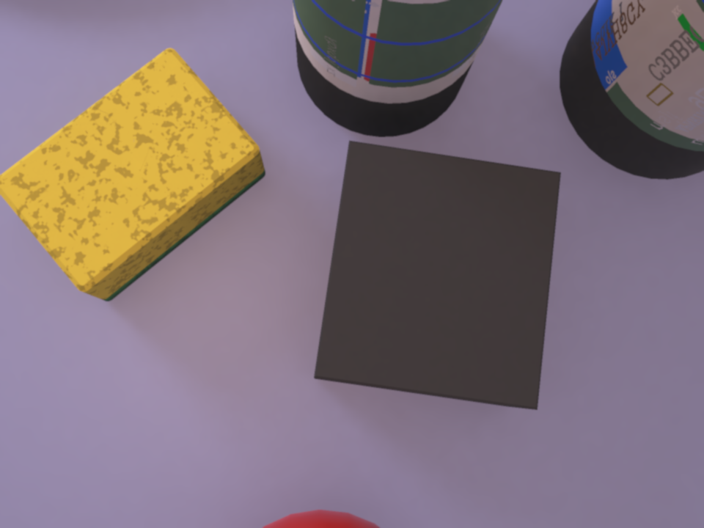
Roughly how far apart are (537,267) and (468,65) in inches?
3.20

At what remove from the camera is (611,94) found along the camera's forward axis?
0.290 meters

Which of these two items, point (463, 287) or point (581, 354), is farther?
point (581, 354)

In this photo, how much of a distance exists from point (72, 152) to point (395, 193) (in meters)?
0.124

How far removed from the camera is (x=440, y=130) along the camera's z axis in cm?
32.9

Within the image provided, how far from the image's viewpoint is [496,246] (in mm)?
277

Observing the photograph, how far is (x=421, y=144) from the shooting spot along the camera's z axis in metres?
0.328

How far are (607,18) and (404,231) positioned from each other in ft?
0.360

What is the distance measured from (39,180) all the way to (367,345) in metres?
0.138

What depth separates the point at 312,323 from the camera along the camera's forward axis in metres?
0.313

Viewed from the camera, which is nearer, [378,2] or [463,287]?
[378,2]

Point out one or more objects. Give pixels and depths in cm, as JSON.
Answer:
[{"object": "box", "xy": [440, 276], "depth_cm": 27.4}]

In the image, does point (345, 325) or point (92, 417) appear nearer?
point (345, 325)

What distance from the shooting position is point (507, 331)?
27.2 centimetres

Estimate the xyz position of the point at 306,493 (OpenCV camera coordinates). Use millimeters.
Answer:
(-18, 92, 302)

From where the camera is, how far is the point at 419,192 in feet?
0.915

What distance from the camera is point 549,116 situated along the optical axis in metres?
0.332

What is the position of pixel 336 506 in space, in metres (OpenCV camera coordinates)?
(-0.006, 0.098, 0.302)
